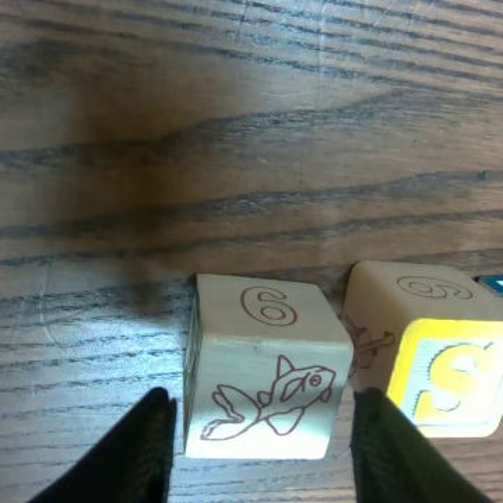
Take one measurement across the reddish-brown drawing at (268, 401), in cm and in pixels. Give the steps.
Actual size: about 2.9 cm
Endpoints: (200, 435), (333, 370)
Size in pixels = sqrt((333 - 200)^2 + (435 - 370)^2) = 148 px
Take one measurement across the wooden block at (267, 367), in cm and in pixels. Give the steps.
Actual size: about 3.9 cm
Endpoints: (260, 457), (275, 281)
Size in pixels = sqrt((275 - 260)^2 + (457 - 281)^2) = 177 px
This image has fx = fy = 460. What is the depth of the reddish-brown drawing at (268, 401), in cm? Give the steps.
Distance = focal length * actual size / size in pixels = 460 * 2.9 / 148 = 9.0 cm
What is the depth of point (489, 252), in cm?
12.0
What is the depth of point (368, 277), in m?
0.106
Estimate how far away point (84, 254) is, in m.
0.103
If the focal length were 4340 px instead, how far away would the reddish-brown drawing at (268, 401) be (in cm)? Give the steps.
Distance = focal length * actual size / size in pixels = 4340 * 2.9 / 148 = 85.0 cm
